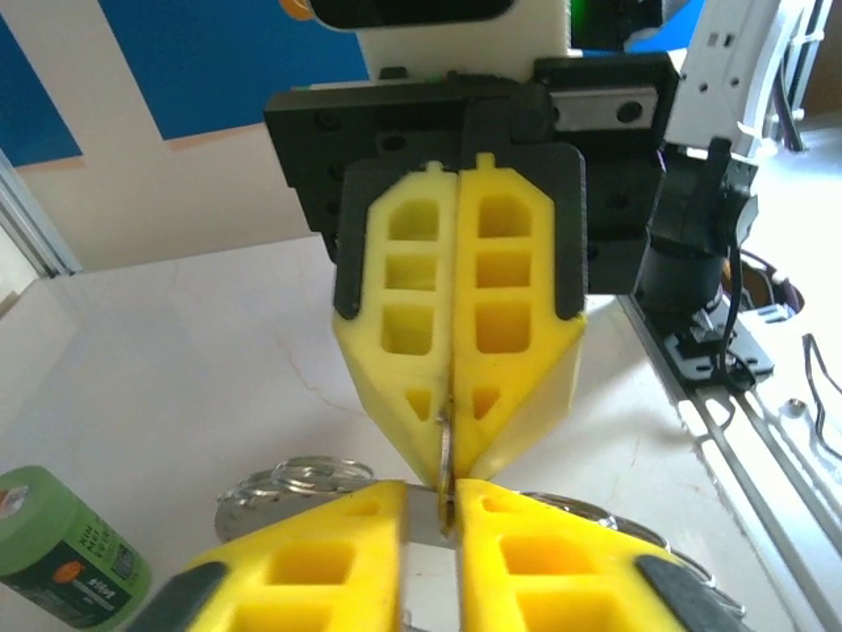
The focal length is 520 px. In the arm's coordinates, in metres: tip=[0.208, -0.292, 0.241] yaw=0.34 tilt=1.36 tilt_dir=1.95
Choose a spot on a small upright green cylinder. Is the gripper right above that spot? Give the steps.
Small upright green cylinder: at (66, 545)
Where the gripper would land: (430, 507)
Error right in the picture ≈ -0.225 m
Error up in the picture ≈ 0.088 m, after correcting for the viewing angle (in raw pixels, the point is below the landing spot)
Picture right, in the arm's axes = (cos(yaw), sin(yaw)) = (cos(0.34), sin(0.34)) = (0.943, 0.333)
Picture up, in the arm's axes = (-sin(yaw), cos(yaw)) = (-0.333, 0.943)
Move = error right * picture right + error up * picture up = -0.225 * (0.943, 0.333) + 0.088 * (-0.333, 0.943) = (-0.241, 0.008) m
Target = tip + move = (0.208, -0.292) + (-0.241, 0.008) = (-0.033, -0.284) m
Length of the move = sqrt((-0.241)^2 + 0.008^2) = 0.241 m
Lined up (within 0.02 m)? 0.241 >= 0.02, so no
